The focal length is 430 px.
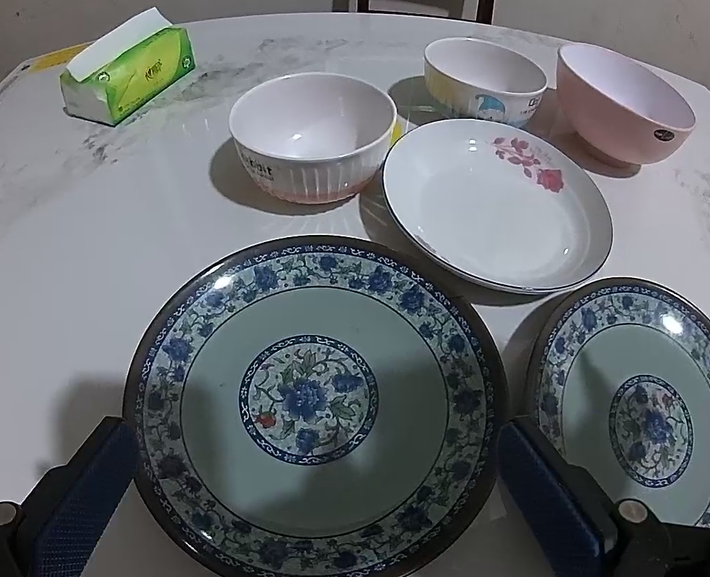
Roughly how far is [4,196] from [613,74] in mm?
643

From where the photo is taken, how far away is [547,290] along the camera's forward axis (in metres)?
0.234

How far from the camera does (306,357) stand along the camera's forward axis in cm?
23.3

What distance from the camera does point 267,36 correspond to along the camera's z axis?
1.630 ft

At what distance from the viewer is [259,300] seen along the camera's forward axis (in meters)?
0.248

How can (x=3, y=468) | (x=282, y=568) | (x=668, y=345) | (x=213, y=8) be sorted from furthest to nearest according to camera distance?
(x=213, y=8) → (x=668, y=345) → (x=3, y=468) → (x=282, y=568)

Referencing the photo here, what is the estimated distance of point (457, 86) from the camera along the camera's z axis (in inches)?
12.42

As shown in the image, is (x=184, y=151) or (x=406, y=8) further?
(x=406, y=8)

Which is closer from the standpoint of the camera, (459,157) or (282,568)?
(282,568)

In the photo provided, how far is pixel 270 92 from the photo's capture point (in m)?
0.300

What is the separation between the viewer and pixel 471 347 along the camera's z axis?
0.744ft

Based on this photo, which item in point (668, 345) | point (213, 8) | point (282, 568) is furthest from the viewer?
point (213, 8)

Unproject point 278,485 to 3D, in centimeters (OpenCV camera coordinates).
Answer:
(-3.6, 9.6, 19.2)

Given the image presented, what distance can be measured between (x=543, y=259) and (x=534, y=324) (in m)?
0.052

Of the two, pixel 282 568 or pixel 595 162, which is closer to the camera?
pixel 282 568

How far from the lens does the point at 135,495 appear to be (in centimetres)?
18.7

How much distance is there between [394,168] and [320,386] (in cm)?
16.0

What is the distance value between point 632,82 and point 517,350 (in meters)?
0.348

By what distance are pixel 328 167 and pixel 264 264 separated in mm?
70

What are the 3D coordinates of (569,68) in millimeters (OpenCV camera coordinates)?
(189, -189, 307)

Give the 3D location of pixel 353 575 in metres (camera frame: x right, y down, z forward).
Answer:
(0.002, 0.124, 0.158)

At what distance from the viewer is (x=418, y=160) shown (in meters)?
0.316

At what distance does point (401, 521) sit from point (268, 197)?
0.237 m
